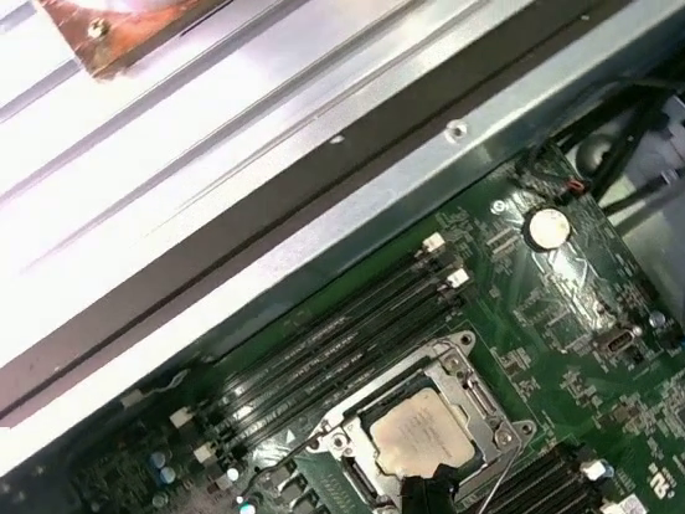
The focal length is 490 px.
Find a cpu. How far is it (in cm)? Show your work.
Position in the image: (423, 435)
Edge pixels: (378, 463), (457, 418)
Size in pixels = √((457 − 378)² + (463 − 418)²) = 91 px
Actual size ≈ 4.6 cm
Distance = focal length × actual size ÷ size in pixels = 490 × 4.6 ÷ 91 = 24.8 cm
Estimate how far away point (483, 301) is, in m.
0.256
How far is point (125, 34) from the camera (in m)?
0.270
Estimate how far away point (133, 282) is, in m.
0.101
